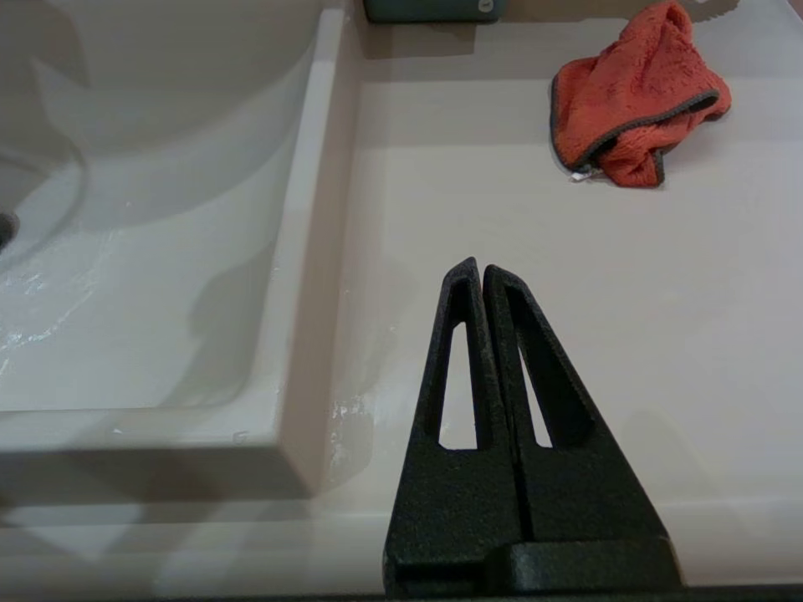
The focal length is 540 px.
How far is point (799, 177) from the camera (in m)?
0.337
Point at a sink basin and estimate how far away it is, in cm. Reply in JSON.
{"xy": [119, 352], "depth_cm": 31.5}
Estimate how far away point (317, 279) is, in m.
0.254
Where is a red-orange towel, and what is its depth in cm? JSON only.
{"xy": [635, 94], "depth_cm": 33.2}
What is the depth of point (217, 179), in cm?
39.2
